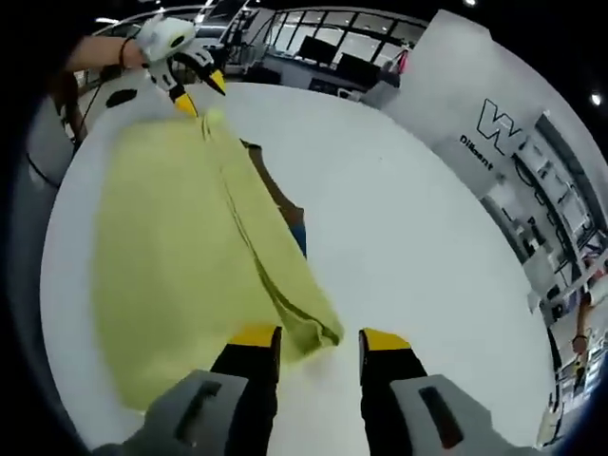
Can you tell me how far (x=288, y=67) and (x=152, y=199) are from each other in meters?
2.471

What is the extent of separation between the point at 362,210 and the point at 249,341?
203 millimetres

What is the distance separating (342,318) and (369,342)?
0.062 meters

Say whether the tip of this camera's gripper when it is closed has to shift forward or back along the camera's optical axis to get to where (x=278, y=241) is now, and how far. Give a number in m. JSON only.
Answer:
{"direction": "forward", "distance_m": 0.032}

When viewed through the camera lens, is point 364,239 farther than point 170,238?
Yes

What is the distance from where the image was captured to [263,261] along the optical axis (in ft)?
0.478

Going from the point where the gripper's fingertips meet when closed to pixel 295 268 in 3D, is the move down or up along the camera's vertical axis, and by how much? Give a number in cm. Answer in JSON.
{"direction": "up", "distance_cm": 3.2}

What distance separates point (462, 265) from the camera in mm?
270

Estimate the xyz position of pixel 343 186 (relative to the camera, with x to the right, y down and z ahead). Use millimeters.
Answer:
(38, -68, 261)

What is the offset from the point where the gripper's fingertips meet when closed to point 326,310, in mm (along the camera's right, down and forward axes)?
(-3, -4, 9)

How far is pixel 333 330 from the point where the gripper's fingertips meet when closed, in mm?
9

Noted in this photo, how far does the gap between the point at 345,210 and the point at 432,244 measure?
5.93 inches

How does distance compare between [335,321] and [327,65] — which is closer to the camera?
[335,321]

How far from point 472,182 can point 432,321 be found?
103.6 centimetres

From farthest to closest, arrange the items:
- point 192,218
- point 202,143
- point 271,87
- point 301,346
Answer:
point 271,87
point 202,143
point 192,218
point 301,346

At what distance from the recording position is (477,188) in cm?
78.8

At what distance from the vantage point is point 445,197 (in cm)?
42.5

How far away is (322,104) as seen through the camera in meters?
0.518

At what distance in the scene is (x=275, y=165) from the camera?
23.5 cm

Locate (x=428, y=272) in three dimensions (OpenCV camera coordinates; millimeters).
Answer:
(145, 44, 223)

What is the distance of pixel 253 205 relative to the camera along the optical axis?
0.176m

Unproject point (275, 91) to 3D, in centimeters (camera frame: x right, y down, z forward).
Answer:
(-11.9, -43.7, 47.5)

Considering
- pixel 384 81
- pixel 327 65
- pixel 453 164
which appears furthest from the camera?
pixel 327 65

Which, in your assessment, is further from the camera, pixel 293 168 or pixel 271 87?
pixel 271 87

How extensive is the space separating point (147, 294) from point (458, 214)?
1.862 ft

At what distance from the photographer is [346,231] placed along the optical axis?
0.210 m

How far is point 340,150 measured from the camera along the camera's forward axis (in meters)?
0.332
